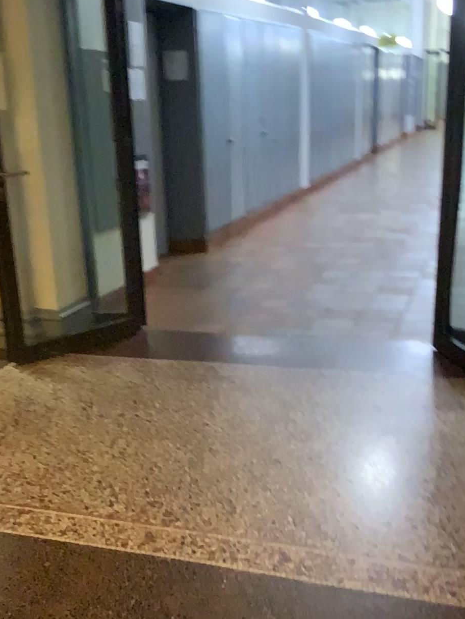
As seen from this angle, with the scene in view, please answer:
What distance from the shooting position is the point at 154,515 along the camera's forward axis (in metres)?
2.81

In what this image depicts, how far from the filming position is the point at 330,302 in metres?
5.00

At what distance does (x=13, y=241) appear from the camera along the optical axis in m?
4.54

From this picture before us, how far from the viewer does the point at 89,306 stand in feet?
16.1

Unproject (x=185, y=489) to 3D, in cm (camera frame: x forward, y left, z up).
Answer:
(299, 17, -67)

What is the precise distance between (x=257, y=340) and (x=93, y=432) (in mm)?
1338

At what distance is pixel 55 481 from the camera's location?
121 inches

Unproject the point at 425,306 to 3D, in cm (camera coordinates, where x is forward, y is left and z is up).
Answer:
(482, -112, 2)

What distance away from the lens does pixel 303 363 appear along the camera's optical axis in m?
4.24

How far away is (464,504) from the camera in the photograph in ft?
9.30

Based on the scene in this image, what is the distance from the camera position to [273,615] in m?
2.22

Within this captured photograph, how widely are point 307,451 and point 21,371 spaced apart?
1.81 m

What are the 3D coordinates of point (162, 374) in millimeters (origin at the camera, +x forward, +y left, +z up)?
(4192, 363, -339)

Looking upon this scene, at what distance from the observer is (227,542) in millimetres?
2630

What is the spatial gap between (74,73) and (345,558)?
3485 mm
